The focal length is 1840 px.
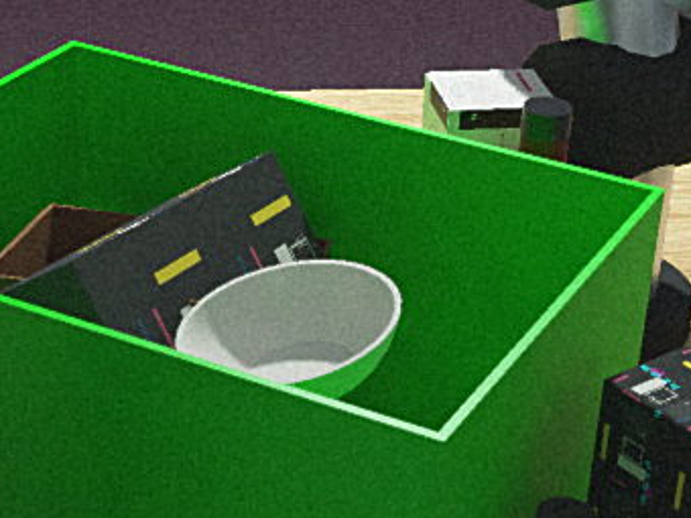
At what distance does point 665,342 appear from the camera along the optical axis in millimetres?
1293

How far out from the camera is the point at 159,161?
3.923ft

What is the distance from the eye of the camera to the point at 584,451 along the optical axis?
103.3 centimetres

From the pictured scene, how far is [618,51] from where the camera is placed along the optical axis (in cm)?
121.7
